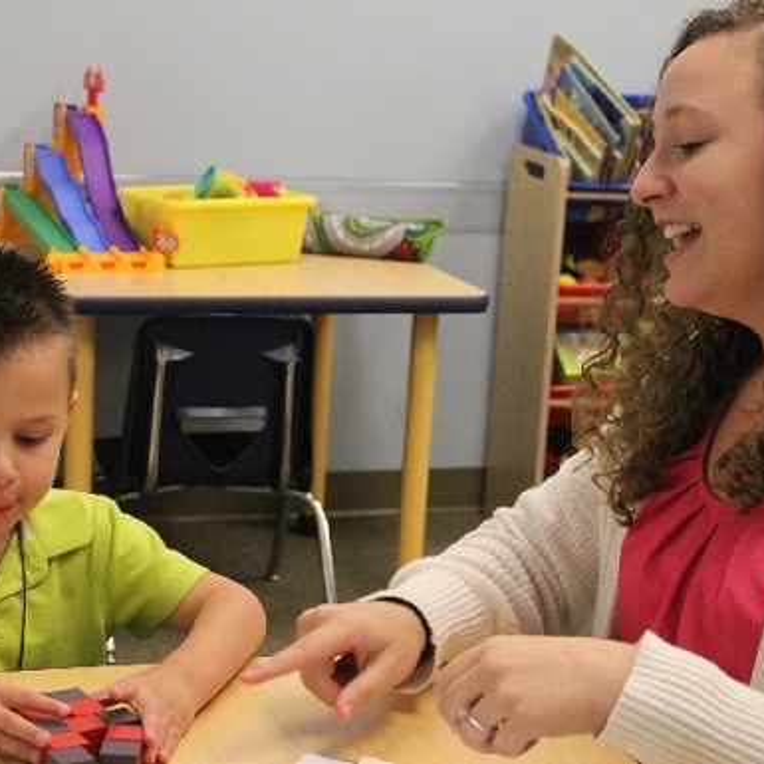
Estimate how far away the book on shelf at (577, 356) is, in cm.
416.8
